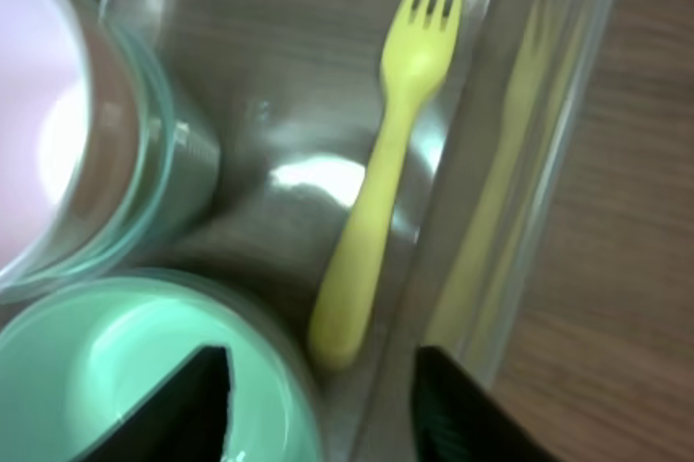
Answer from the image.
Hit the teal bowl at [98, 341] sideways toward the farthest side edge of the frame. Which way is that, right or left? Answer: right
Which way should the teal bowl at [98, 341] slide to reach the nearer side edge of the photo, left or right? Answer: left
